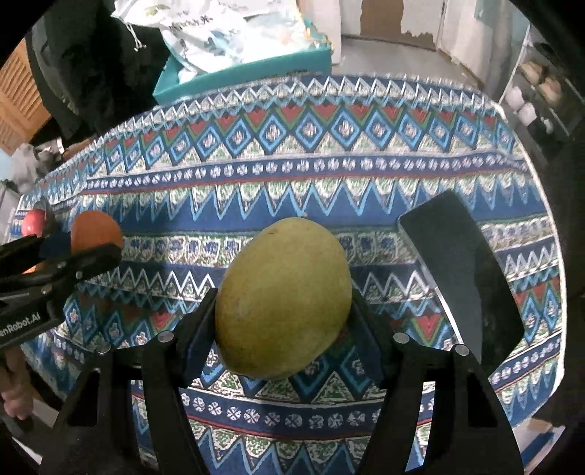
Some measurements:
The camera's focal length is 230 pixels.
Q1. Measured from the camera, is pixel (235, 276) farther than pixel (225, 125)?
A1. No

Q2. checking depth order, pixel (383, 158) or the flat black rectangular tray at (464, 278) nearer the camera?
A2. flat black rectangular tray at (464, 278)

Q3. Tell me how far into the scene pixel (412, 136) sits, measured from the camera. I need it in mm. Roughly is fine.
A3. 186

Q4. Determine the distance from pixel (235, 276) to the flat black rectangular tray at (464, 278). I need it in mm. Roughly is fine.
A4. 165

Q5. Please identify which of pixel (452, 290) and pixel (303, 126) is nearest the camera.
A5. pixel (452, 290)

